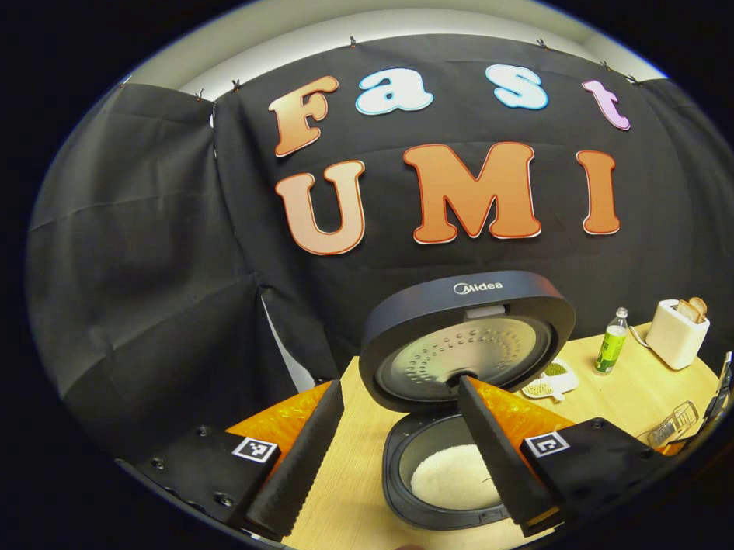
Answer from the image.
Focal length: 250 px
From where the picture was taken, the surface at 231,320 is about 30.3 in away.
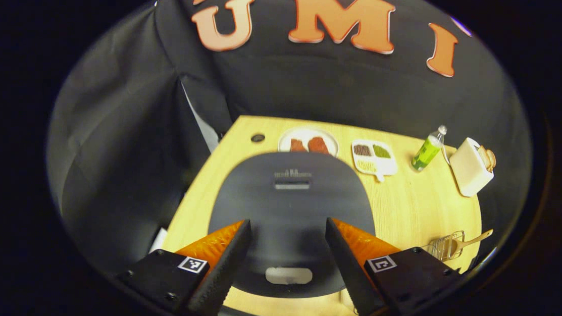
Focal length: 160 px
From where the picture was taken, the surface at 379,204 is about 14.3 in away.
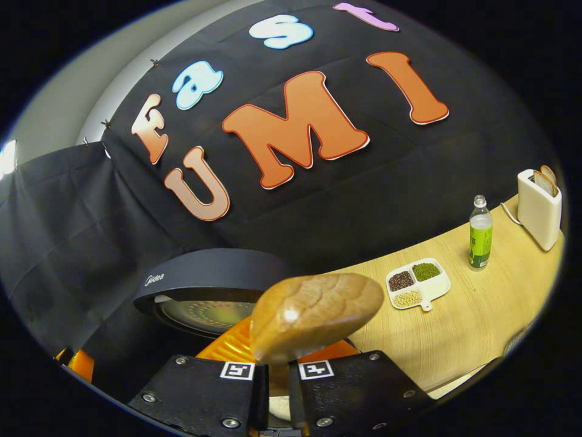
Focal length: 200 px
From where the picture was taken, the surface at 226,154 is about 22.7 in away.
